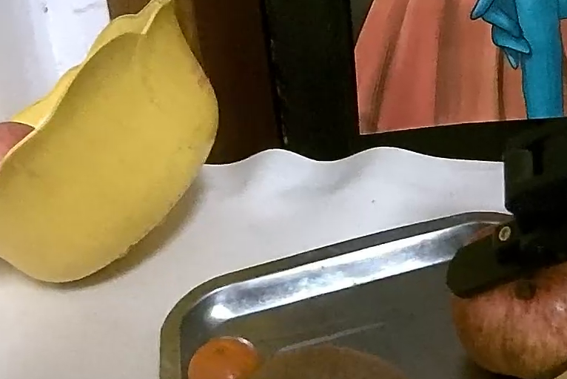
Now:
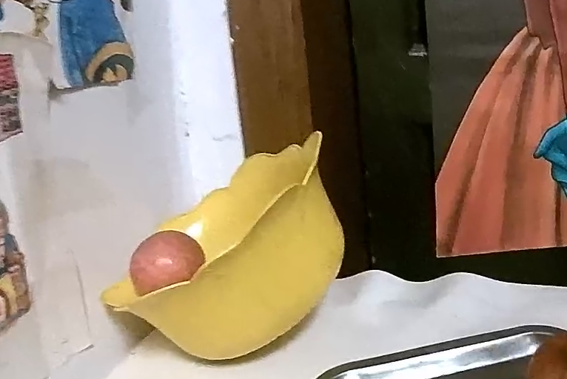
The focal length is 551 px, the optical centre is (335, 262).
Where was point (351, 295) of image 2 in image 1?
[242, 183]
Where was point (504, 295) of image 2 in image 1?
[435, 174]
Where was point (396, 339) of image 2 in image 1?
[293, 237]
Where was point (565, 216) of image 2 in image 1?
[508, 86]
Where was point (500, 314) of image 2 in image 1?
[428, 199]
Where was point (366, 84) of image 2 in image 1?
out of view
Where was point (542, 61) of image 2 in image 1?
out of view
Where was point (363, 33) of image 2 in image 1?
out of view
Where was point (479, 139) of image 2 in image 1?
out of view
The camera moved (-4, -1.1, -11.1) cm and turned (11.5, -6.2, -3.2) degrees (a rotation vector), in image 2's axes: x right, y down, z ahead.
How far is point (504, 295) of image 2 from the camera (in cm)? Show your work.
In image 1: (435, 174)
Lens distortion: too large to triangulate
Estimated depth ≈ 50.5 cm
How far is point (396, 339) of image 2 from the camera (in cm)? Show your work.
In image 1: (293, 237)
Lens distortion: small
Corrected for the turn = (293, 237) rotated by (-11.5, 6.2, 3.2) degrees = (351, 348)
Shift in x = 351 − 396 = -45 px
Pixels from centre = 351 − 335 = 16 px
Depth = (focal length × move right − pixels from centre × move ahead) ÷ shift = (551 × (-4) − 16 × (-11.1)) ÷ (-45) = (-2204 − (-177.6)) ÷ (-45) = -2026.4 ÷ (-45) = 45.0 cm
